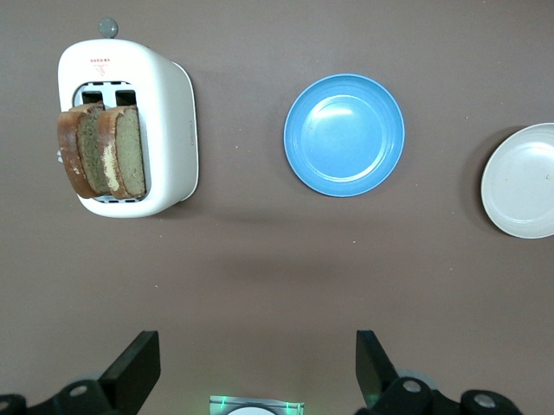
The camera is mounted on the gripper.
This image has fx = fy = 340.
Question: The slice is where the blue plate seen at (344, 123) has to end up. Which way does it move, left or right?
Answer: left

Question: Answer farther or closer: relative to the camera, which way must the slice move to reach the blue plate seen at (344, 123)?
Answer: farther

Question: Is the blue plate seen at (344, 123) narrow enough for the jaws at an opening of 0.1 meters?
Answer: no

